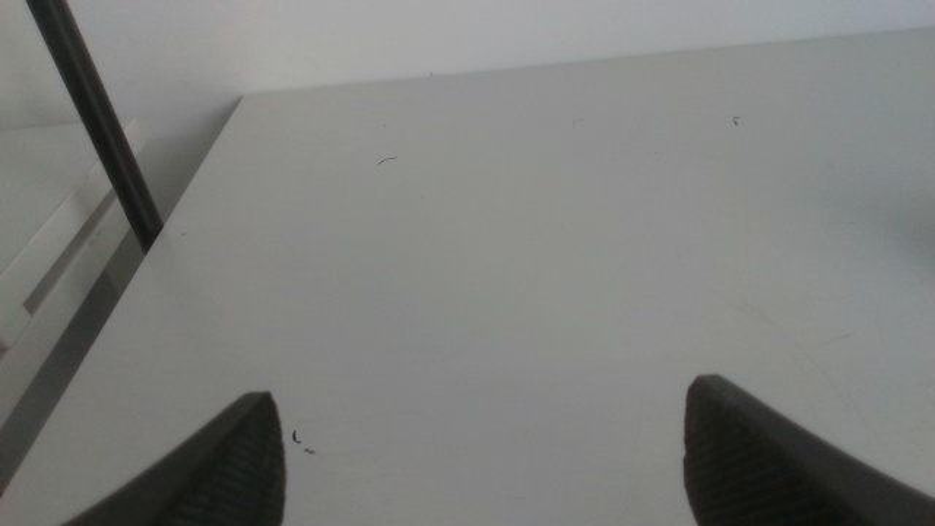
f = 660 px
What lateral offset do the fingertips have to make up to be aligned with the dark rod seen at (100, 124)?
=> 22.7 cm to the left
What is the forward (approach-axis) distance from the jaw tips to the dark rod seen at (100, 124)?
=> about 31.1 cm
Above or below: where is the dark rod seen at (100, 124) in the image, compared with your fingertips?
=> above
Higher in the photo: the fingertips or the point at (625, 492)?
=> the fingertips
